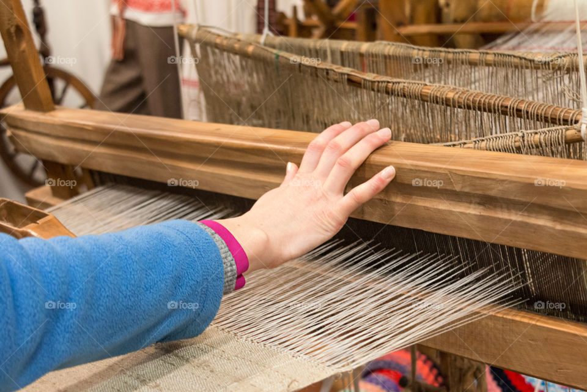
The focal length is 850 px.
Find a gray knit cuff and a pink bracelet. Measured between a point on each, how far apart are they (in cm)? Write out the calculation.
Gray knit cuff: at (224, 259), depth: about 92.0 cm
Pink bracelet: at (233, 250), depth: about 92.9 cm
Difference in the image plane: about 1.3 cm
Depth difference = 92.9 - 92.0 = 0.9 cm
Distance = sqrt(difference in the image plane^2 + depth difference^2) = sqrt(1.3^2 + 0.9^2) = 1.6 cm
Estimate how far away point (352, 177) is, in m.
1.013
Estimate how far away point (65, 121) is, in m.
1.293
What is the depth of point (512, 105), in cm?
104.1
